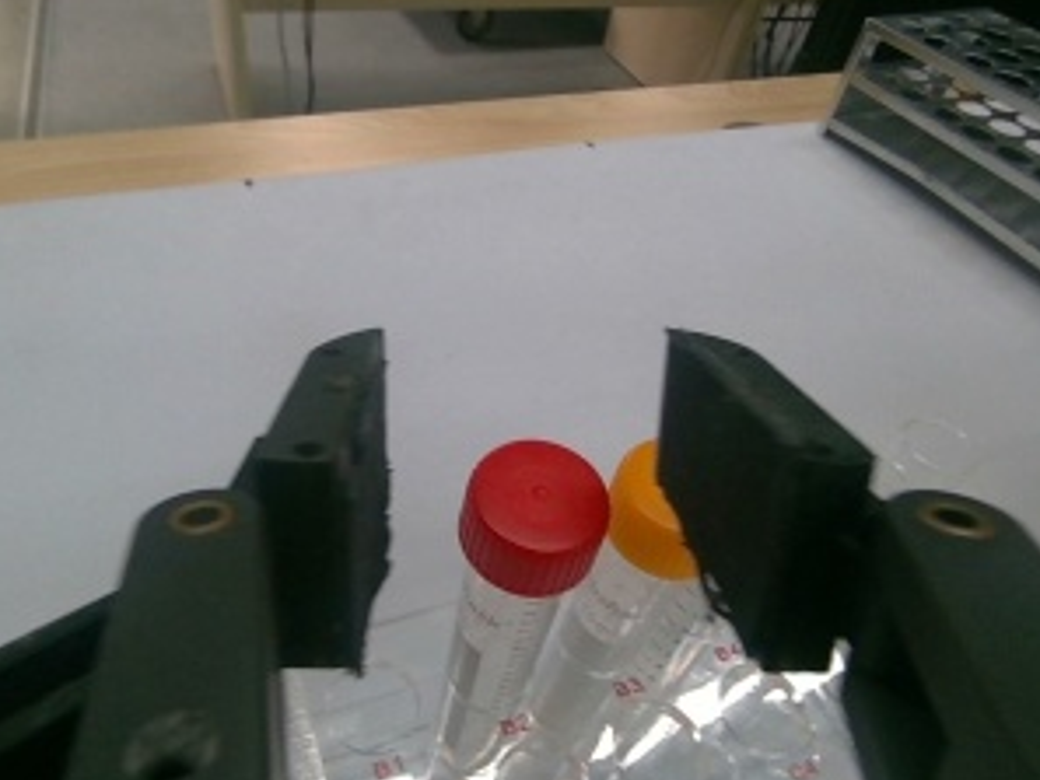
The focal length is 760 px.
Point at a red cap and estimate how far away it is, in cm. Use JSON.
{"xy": [534, 519], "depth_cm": 10.6}
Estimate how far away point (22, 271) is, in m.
0.323
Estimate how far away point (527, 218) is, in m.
0.389
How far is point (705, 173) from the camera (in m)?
0.440
